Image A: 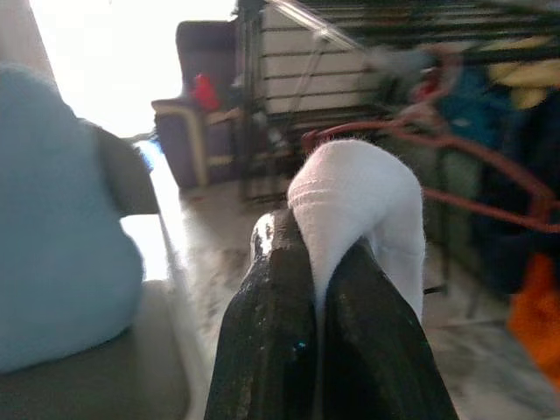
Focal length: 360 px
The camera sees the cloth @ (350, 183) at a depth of 8 centimetres.
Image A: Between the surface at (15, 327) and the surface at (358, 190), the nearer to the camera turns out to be the surface at (358, 190).
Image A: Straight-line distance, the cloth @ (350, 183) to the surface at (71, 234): 56 centimetres.
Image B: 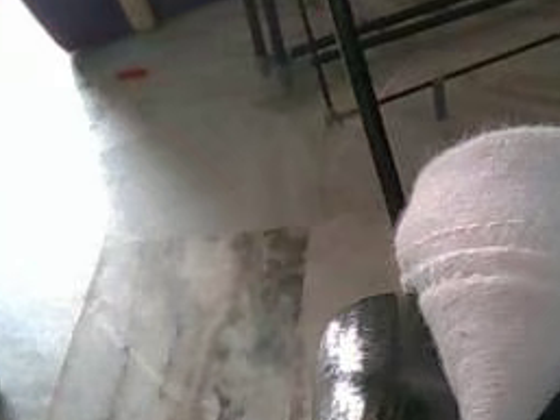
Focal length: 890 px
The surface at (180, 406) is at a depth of 104 centimetres.
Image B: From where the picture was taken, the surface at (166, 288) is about 119 centimetres away.
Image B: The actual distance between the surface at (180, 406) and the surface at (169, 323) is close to 13 centimetres.
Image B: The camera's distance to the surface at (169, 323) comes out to 114 centimetres.
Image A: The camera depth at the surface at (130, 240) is 61 centimetres.
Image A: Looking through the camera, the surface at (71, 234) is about 53 centimetres away.
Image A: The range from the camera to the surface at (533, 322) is 81 centimetres.
